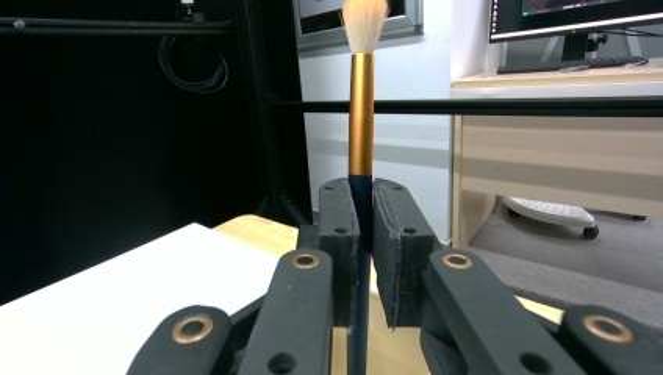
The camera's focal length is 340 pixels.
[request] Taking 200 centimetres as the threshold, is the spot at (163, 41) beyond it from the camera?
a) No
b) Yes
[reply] a
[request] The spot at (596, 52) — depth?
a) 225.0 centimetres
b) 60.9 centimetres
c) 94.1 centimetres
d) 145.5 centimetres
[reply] d
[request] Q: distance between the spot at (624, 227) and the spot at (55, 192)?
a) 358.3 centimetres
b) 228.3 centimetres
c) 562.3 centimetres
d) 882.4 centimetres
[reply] b
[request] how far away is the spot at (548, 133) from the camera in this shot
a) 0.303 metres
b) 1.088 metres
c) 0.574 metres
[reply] b
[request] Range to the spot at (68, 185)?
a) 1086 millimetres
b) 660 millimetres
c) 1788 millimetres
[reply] a
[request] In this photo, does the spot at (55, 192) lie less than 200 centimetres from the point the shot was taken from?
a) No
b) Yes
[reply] b
